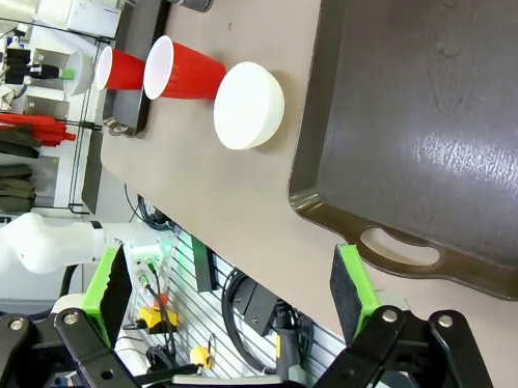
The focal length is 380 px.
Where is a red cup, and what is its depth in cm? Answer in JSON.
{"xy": [180, 72], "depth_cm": 52.7}
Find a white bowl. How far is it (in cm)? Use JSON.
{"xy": [248, 110], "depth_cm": 45.2}
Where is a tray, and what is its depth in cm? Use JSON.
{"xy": [424, 146], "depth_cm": 30.8}
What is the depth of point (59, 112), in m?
3.93
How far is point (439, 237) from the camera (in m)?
0.28
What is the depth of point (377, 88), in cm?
35.6
